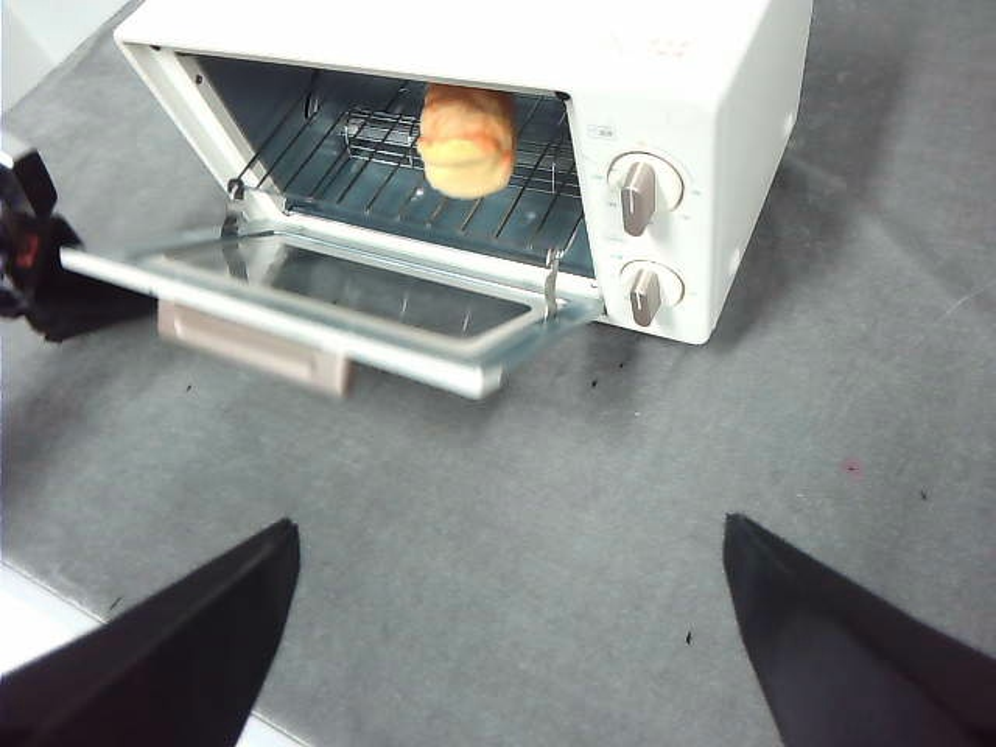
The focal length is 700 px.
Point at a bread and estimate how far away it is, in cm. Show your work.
Position in the image: (464, 143)
Edge pixels: (419, 138), (514, 148)
Size in pixels = sqrt((514 - 419)^2 + (148 - 138)^2) = 96 px
Real size ≈ 5.3 cm
Distance = focal length * real size / size in pixels = 700 * 5.3 / 96 = 38.6 cm
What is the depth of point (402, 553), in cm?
42.4
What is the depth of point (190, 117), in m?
0.473
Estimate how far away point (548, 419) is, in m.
0.451
